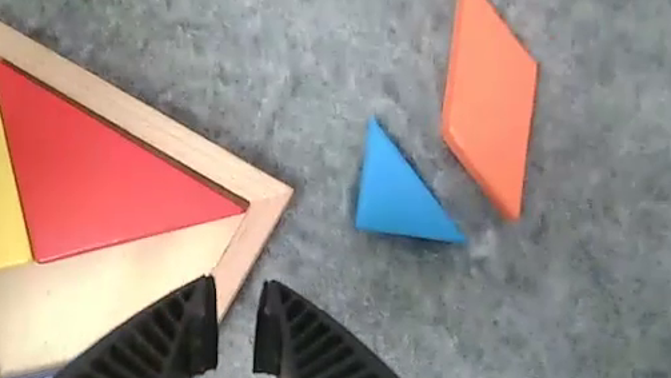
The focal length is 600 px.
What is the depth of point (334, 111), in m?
0.20
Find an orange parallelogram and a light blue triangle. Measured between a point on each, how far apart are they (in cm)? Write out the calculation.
Orange parallelogram: at (492, 95), depth: about 18.3 cm
Light blue triangle: at (399, 197), depth: about 18.4 cm
Gap across the image: about 4.2 cm
Depth gap = 18.4 - 18.3 = 0.1 cm
Straight-line distance = sqrt(gap across the image^2 + depth gap^2) = sqrt(4.2^2 + 0.1^2) = 4.2 cm
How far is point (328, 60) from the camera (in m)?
0.20
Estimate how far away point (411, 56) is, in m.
0.19
